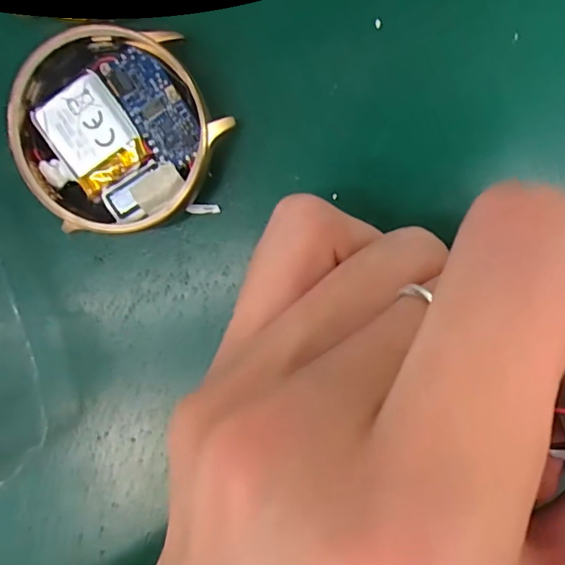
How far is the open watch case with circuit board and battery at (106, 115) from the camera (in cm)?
10.9
